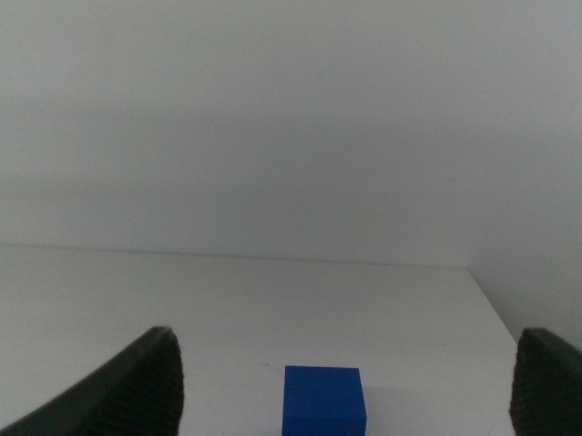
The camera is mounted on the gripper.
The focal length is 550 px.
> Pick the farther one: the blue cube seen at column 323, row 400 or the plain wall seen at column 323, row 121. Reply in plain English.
Farther: the plain wall
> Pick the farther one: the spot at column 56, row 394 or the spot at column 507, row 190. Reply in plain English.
Farther: the spot at column 507, row 190
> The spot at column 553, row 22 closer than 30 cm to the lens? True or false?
False.
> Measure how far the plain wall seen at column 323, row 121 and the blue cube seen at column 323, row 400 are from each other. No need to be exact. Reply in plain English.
Close to 36 cm.
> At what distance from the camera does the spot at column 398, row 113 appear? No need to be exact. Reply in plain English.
The camera is 62 cm from the spot at column 398, row 113.
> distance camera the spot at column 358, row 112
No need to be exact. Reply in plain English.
Close to 62 cm.
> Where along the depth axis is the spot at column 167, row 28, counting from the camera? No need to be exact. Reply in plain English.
That's 60 cm.
